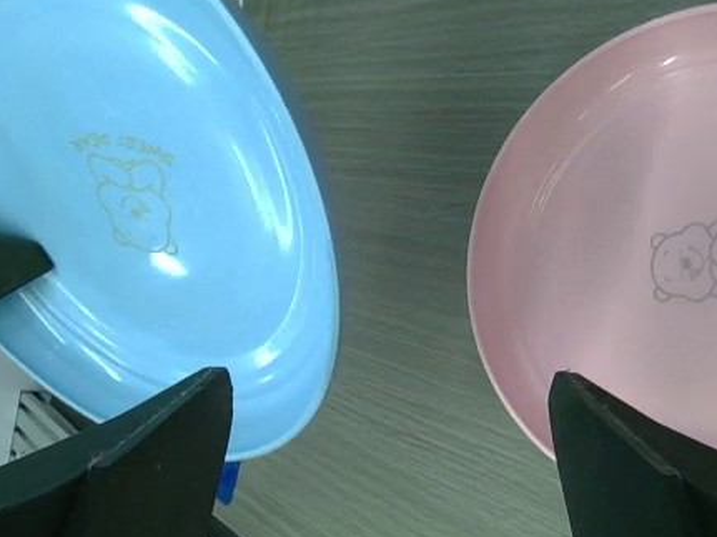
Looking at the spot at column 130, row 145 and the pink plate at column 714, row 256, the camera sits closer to the spot at column 130, row 145.
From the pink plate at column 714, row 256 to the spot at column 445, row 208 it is 0.147m.
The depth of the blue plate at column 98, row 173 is 0.235m.
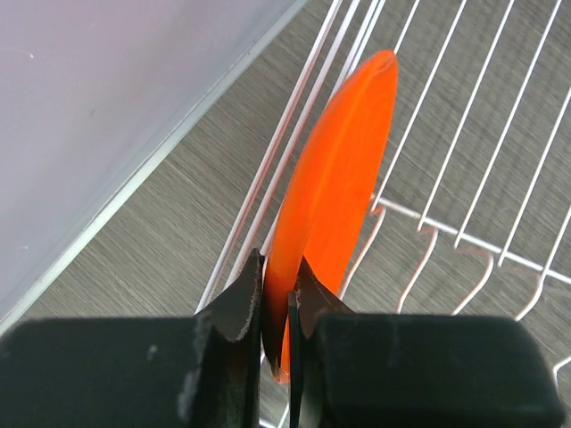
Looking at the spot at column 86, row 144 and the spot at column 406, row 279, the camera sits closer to the spot at column 86, row 144.
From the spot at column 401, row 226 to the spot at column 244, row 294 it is 0.187m.
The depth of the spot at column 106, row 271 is 0.259m.
